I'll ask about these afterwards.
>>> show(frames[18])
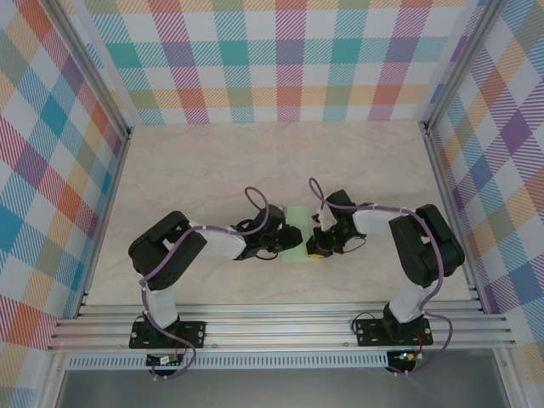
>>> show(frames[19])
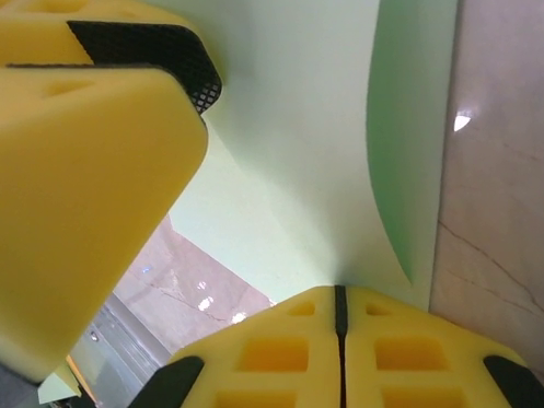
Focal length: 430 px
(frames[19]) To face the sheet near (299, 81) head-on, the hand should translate 1 cm left and 5 cm up.
